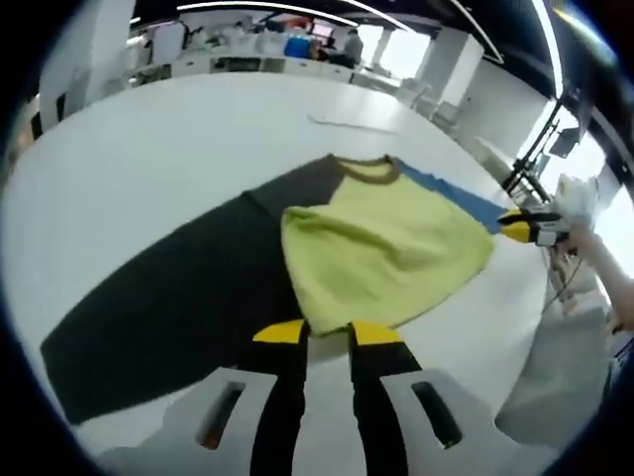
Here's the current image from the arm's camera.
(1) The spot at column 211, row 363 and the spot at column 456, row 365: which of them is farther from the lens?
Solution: The spot at column 456, row 365.
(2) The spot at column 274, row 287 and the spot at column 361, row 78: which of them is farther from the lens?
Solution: The spot at column 361, row 78.
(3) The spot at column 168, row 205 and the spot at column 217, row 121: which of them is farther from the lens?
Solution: The spot at column 217, row 121.
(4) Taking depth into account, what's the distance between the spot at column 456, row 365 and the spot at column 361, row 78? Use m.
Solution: 3.59 m.
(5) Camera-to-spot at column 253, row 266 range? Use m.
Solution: 0.16 m.
